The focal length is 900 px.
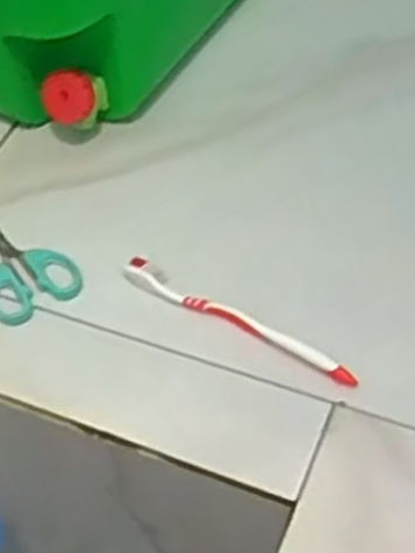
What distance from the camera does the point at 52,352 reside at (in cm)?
62.5

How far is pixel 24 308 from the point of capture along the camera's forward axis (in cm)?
62.7

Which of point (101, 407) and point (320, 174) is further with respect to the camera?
point (320, 174)

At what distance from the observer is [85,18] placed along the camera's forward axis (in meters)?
0.66

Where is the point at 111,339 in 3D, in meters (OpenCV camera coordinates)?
(-0.067, 0.044, 0.627)

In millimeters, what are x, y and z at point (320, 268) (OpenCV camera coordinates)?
(106, -7, 845)

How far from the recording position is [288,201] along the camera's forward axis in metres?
0.83

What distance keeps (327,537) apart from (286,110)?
0.41m

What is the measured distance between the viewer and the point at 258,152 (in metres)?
0.82

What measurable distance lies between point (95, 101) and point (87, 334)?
0.626 feet

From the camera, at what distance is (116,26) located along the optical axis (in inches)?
26.37

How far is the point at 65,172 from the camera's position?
2.497 ft

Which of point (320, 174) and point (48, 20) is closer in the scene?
point (48, 20)

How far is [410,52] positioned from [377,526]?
0.48 metres

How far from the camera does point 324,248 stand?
33.01 inches

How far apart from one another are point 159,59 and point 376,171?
0.21 m

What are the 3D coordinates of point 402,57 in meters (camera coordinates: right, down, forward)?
(0.180, -0.201, 0.834)

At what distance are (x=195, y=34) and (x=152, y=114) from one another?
0.07 meters

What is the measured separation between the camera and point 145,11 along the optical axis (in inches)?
26.45

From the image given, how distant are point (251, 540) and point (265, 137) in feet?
1.16
